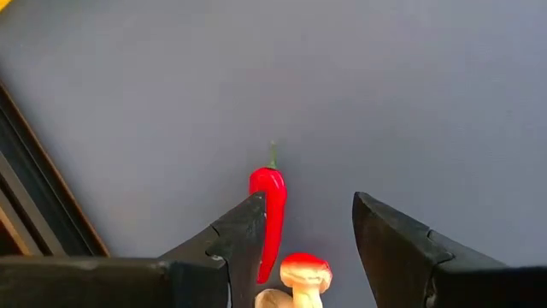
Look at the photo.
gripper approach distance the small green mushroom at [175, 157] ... no small green mushroom visible
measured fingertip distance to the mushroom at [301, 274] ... 40 mm
